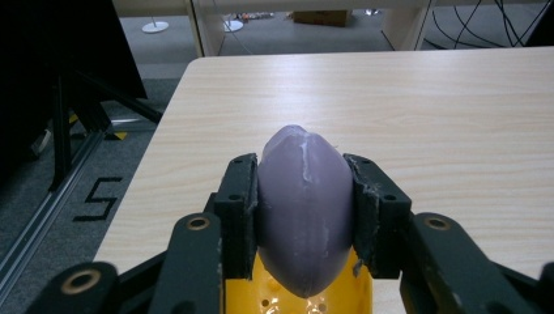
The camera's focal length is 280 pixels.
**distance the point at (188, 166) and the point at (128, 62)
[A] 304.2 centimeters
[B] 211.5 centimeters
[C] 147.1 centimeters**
C

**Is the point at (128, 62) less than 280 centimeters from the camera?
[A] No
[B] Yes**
B

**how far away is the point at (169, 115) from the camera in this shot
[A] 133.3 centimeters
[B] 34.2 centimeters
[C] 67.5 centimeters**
B

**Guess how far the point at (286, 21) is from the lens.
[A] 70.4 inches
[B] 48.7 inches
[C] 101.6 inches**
C

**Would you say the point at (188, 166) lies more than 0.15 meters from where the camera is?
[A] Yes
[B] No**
A

